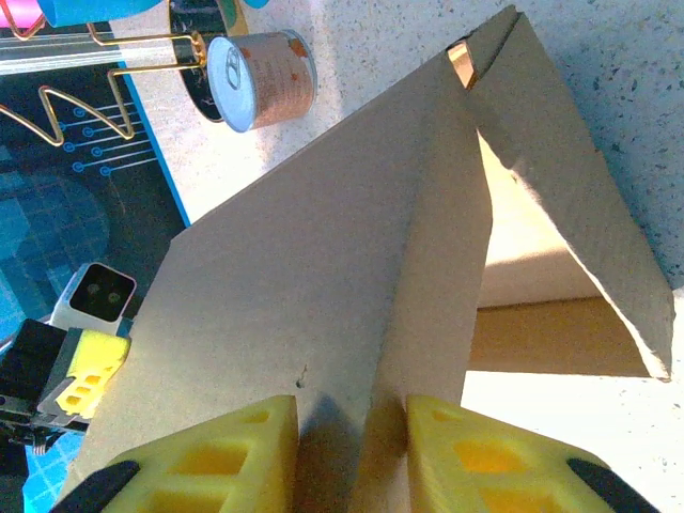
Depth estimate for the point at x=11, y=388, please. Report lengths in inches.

11.3 in.

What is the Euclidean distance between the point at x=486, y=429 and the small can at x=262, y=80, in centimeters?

31.4 cm.

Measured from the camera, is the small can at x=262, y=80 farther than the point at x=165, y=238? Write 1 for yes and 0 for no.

0

